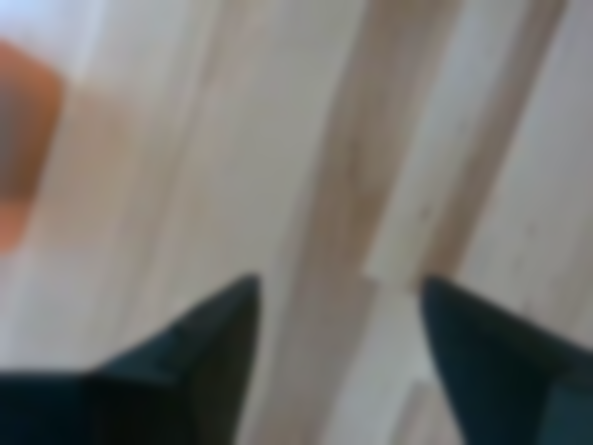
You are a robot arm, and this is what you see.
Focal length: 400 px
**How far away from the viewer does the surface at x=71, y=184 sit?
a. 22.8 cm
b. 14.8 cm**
a

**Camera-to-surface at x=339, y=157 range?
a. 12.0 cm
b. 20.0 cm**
b

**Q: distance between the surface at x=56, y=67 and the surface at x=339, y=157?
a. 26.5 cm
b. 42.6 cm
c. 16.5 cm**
c

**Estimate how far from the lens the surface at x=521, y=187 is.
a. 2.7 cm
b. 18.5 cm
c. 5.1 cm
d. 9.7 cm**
b

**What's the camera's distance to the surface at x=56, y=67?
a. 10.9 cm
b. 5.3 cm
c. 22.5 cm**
c

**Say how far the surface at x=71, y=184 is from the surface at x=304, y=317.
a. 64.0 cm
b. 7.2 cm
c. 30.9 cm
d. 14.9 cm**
d

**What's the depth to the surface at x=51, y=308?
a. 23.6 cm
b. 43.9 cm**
a

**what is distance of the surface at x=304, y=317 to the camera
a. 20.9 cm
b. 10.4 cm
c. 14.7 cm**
a

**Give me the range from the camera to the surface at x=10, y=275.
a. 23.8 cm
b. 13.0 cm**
a

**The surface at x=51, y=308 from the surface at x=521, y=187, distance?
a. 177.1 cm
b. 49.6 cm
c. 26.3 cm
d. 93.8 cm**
c

